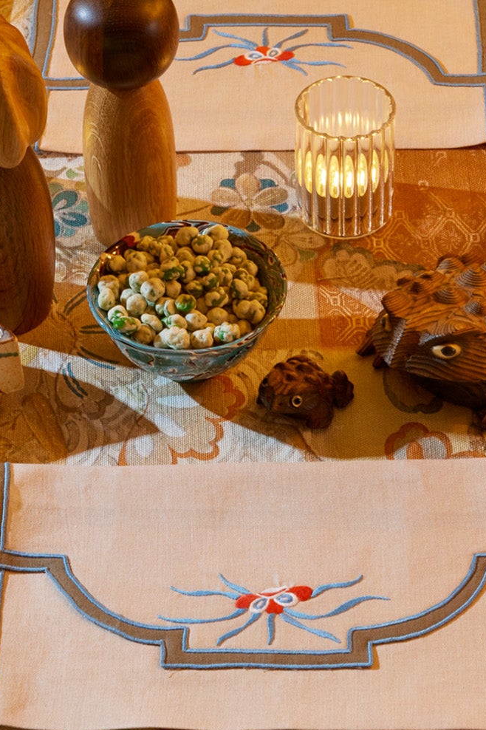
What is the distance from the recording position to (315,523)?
83 centimetres

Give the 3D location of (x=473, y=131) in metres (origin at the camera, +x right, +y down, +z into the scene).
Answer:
(0.19, -0.19, 1.09)

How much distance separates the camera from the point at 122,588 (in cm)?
80

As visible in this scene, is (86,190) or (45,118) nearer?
(45,118)

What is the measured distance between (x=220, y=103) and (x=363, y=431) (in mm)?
357

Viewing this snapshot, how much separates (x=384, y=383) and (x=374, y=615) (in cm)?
18

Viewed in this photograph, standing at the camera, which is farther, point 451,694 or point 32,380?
point 32,380

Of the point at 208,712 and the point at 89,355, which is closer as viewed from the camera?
the point at 208,712

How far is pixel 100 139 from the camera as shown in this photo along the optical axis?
945 mm

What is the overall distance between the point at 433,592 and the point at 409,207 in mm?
345

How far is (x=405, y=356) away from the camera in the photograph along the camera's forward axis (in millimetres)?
881

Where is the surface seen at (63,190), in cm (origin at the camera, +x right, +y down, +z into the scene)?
(-14, -13, 105)

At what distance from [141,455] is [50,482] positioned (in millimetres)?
61

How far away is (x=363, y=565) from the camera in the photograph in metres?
0.81

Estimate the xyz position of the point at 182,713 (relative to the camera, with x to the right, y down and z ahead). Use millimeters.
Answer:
(-32, 184, 753)

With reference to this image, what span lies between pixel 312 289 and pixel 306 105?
150mm

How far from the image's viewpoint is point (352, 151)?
3.22ft

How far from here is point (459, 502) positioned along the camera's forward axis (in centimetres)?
84

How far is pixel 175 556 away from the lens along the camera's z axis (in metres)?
0.82

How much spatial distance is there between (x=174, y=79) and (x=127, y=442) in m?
0.38

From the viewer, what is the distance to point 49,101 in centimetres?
110
